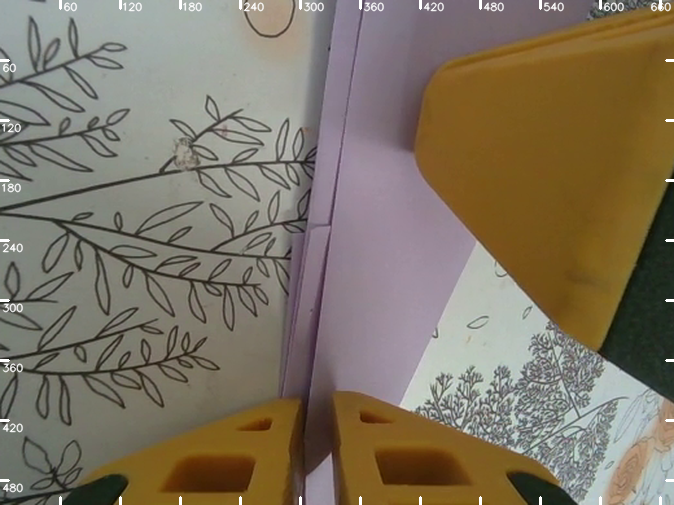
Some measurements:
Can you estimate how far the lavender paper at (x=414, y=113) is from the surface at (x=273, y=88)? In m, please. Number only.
0.027
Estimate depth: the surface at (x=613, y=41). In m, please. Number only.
0.053
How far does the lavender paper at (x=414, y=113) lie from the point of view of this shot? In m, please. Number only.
0.089
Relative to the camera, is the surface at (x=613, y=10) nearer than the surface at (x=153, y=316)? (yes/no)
no
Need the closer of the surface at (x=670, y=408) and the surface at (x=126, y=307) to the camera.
surface at (x=126, y=307)
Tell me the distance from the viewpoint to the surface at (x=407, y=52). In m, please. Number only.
0.084
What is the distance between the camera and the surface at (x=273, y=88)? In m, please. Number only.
0.076
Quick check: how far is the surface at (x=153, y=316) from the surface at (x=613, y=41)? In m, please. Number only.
0.067
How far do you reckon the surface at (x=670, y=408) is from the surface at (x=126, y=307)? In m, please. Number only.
0.231
